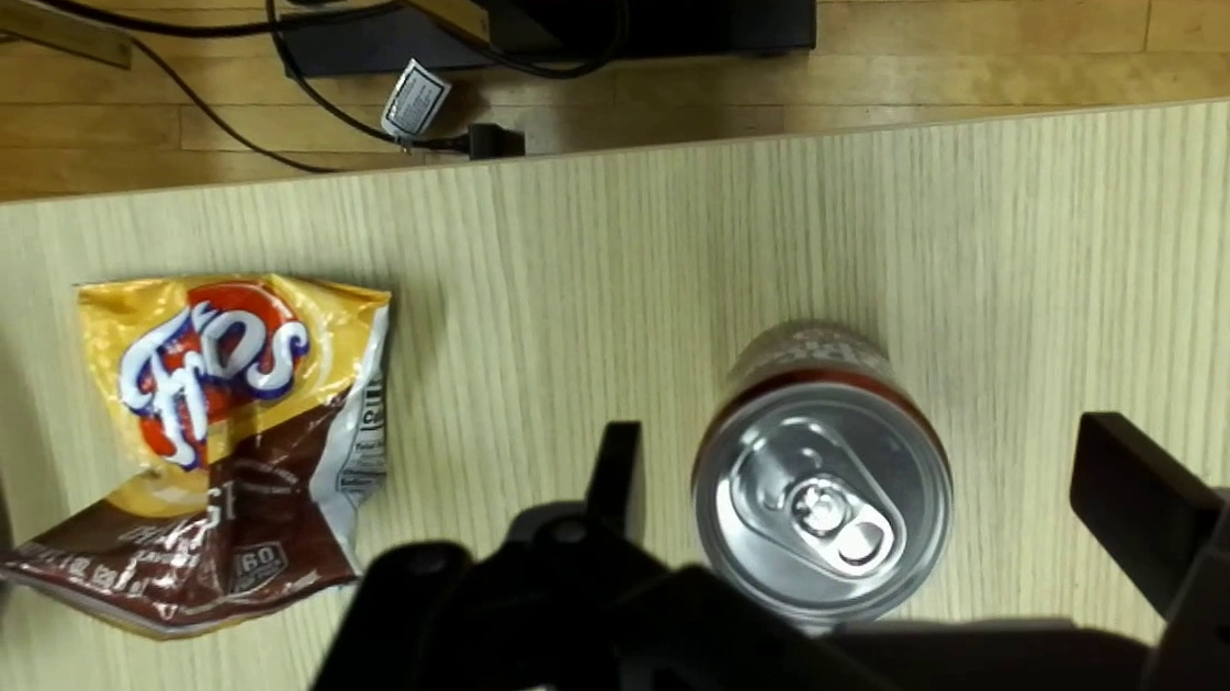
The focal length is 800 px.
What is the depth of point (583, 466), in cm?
28.2
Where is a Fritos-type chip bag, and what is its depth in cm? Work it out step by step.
Pixel: (232, 354)
Edges: (158, 636), (258, 275)
Span in pixels = sqrt((258 - 158)**2 + (636 - 275)**2) = 375 px
Physical span ~ 11.3 cm
Depth = focal length * physical span / span in pixels = 800 * 11.3 / 375 = 24.1 cm
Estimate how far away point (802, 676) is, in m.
0.08
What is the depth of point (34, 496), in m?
0.31
